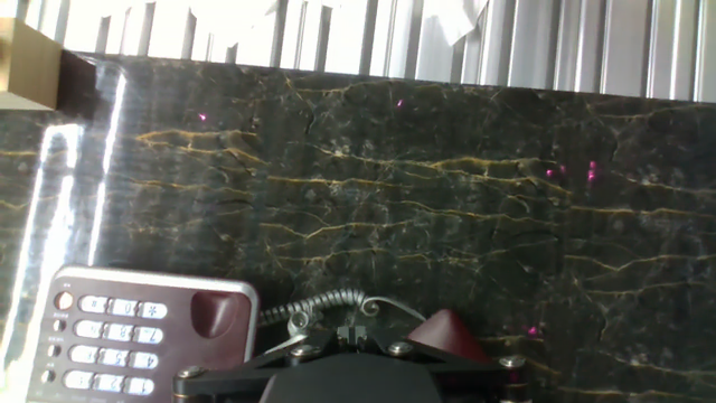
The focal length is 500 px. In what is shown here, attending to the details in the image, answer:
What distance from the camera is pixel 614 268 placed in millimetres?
411

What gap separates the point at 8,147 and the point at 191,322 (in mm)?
237

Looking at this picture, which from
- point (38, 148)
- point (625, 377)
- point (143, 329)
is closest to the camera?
point (143, 329)

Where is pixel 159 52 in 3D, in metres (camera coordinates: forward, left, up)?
(0.446, 0.177, 0.127)

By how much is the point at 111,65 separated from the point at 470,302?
371 millimetres

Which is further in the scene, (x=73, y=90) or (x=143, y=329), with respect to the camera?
(x=73, y=90)

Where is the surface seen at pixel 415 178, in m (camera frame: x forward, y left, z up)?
(0.425, -0.046, 0.015)

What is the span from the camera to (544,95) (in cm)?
42.6

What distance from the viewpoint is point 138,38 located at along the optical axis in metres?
0.448

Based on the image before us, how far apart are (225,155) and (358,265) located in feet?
0.487

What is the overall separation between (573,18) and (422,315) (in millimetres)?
281

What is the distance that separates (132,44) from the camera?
44.8cm

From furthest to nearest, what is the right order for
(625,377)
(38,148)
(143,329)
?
(38,148)
(625,377)
(143,329)

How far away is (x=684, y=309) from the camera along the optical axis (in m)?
0.406

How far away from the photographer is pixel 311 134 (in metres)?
0.433

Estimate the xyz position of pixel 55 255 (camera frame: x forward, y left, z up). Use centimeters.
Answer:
(43.3, 26.1, -5.0)

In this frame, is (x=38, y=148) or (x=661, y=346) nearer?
(x=661, y=346)

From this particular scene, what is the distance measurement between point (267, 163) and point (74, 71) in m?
0.192

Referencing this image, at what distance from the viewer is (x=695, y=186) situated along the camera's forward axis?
0.414 metres

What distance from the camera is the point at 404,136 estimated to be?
0.429 metres

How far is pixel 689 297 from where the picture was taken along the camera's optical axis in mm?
407

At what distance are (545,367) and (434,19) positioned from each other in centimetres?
30.3
